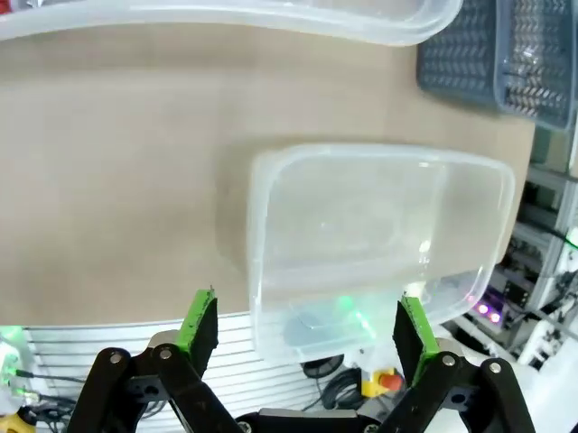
For point (165,142) versus point (224,229), closer to the camera is point (165,142).
Looking through the camera, point (61,284) is about 282 millimeters away.
The z-distance from the camera to point (241,66) is 296 millimeters.
The distance from the camera to point (314,135) is 326 millimeters.
From where the picture was taken, point (376,51) is about 301 millimeters away.
